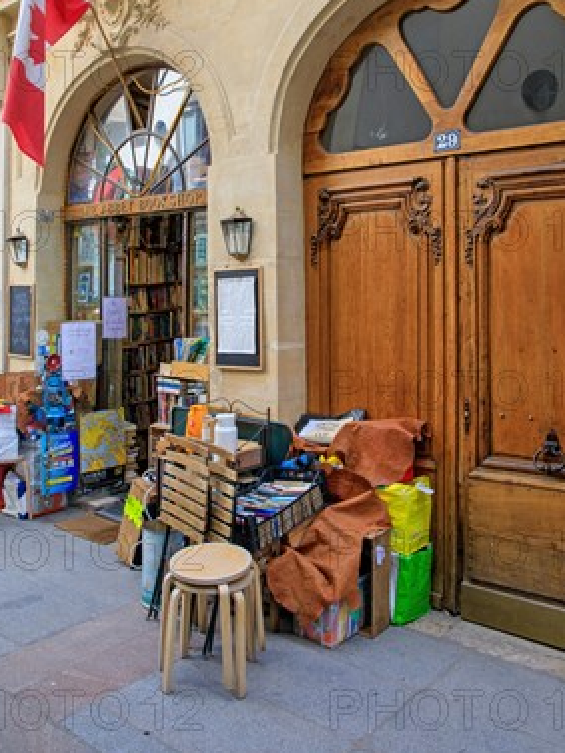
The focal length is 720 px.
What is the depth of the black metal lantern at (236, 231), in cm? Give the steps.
Endpoints: (235, 208), (245, 259)
True size ≈ 39.3 cm
Size in the image = √((245 - 235)² + (259 - 208)²) = 52 px
Distance = focal length · true size / size in the image = 720 · 39.3 / 52 = 544.2 cm
